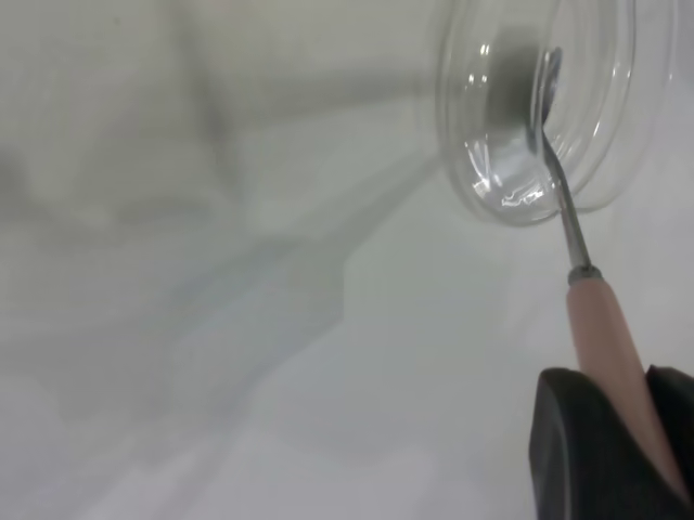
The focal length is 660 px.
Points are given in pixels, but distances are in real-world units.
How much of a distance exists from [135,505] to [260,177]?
80mm

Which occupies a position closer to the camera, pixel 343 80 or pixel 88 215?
pixel 88 215

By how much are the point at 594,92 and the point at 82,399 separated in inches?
7.31

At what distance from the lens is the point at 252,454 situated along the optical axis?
17.2cm

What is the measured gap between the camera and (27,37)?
4.25 inches

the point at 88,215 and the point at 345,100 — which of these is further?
the point at 345,100

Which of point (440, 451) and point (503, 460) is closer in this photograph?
point (440, 451)

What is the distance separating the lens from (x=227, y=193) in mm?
142

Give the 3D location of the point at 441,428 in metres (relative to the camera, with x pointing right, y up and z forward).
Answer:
(0.030, -0.056, 0.231)

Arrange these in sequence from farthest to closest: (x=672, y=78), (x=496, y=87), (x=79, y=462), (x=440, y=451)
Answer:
(x=672, y=78) > (x=440, y=451) > (x=496, y=87) > (x=79, y=462)

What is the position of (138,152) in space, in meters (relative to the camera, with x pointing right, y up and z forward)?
(-0.041, 0.022, 0.127)

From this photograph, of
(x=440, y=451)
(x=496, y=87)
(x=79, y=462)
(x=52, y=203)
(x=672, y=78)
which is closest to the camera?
(x=52, y=203)

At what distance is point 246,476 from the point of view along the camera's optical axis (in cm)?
17.3

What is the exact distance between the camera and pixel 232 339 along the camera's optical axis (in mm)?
156

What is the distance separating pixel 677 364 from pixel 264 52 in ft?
1.073

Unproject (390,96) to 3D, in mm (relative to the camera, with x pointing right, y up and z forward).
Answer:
(9, 42, 165)

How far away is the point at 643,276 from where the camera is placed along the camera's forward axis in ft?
1.012

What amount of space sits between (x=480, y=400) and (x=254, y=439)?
0.101 meters

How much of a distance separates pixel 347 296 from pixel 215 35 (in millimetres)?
76

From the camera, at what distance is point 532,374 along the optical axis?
10.42 inches

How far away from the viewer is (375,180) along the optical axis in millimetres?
171

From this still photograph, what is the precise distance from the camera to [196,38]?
0.417 feet

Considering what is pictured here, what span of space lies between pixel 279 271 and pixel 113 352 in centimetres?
4.2
